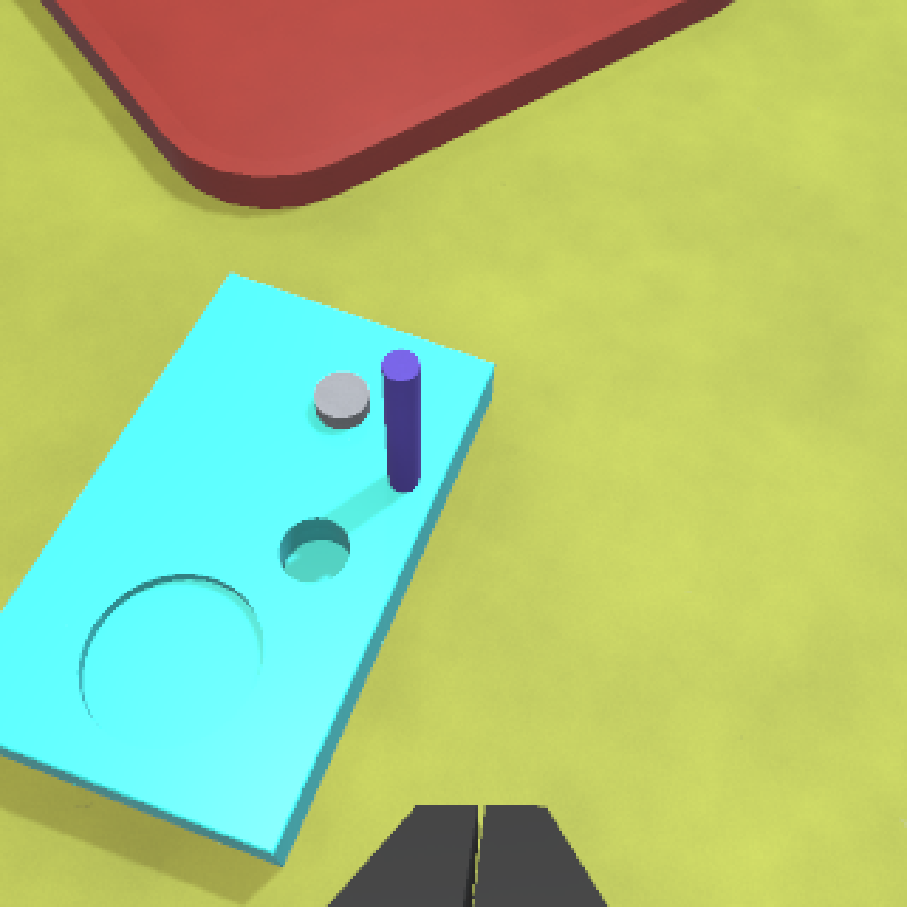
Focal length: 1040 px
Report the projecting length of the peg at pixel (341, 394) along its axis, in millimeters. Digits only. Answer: 6
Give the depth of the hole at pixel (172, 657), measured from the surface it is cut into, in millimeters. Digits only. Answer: 4
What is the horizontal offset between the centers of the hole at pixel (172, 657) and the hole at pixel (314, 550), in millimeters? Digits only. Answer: 41
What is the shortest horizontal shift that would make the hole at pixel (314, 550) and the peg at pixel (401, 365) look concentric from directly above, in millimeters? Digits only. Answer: 30
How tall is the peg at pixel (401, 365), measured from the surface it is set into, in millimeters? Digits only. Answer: 55
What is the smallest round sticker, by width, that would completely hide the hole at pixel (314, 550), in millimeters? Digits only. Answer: 18
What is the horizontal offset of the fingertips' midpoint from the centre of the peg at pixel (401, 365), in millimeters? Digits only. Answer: 106
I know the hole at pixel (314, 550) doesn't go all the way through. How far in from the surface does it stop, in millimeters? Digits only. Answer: 14
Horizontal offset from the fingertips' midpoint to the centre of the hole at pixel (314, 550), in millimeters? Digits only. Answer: 92
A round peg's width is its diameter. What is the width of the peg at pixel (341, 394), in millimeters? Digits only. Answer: 15
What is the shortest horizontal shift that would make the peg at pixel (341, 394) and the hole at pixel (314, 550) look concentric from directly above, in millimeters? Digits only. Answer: 43
